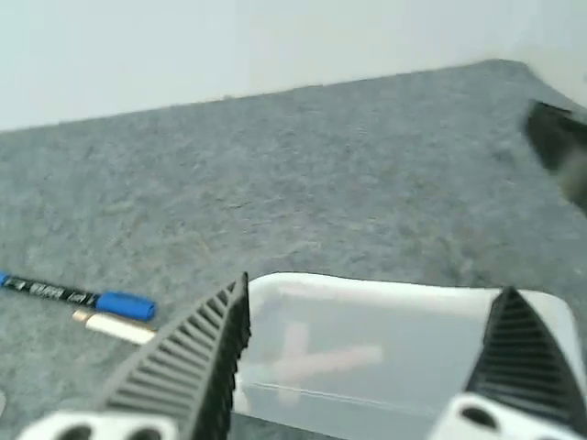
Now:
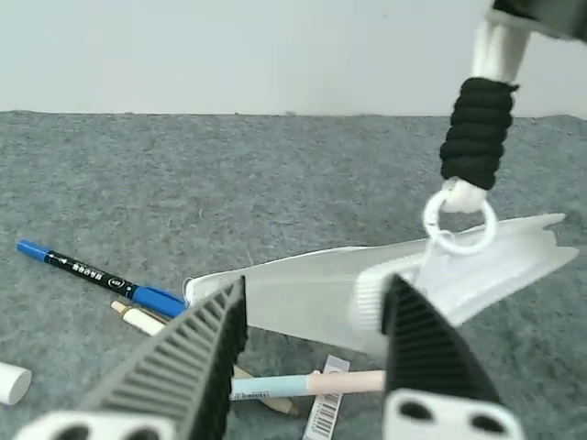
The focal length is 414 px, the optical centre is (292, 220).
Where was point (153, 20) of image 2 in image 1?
[67, 24]
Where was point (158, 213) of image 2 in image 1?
[107, 218]
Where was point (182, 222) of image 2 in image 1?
[133, 223]
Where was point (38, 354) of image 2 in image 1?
[8, 375]
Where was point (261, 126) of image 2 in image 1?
[199, 115]
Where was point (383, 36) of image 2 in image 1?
[305, 6]
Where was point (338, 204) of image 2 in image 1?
[285, 180]
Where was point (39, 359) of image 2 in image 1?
[10, 380]
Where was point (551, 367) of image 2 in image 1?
hidden
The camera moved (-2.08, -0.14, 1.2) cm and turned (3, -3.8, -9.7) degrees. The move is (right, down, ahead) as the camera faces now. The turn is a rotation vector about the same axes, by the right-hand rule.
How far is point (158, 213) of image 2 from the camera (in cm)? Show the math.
In image 1: (107, 218)
Lens distortion: small
Without the rotation = (107, 218) rotated by (-3, 3.8, 9.7) degrees = (140, 211)
Shift in x = 140 − 158 = -18 px
Pixels from centre = 140 − 292 = -152 px
Depth = (focal length × move right − pixels from centre × move ahead) / shift = (414 × (-2.08) − (-152) × 1.2) / (-18) = (-861.12 − (-182.4)) / (-18) = -678.72 / (-18) = 37.7 cm
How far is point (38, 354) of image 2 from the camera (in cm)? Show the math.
In image 1: (8, 375)
Lens distortion: small
Without the rotation = (8, 375) rotated by (-3, 3.8, 9.7) degrees = (19, 346)
Shift in x = 19 − 38 = -19 px
Pixels from centre = 19 − 292 = -273 px
Depth = (focal length × move right − pixels from centre × move ahead) / shift = (414 × (-2.08) − (-273) × 1.2) / (-19) = (-861.12 − (-327.6)) / (-19) = -533.52 / (-19) = 28.1 cm
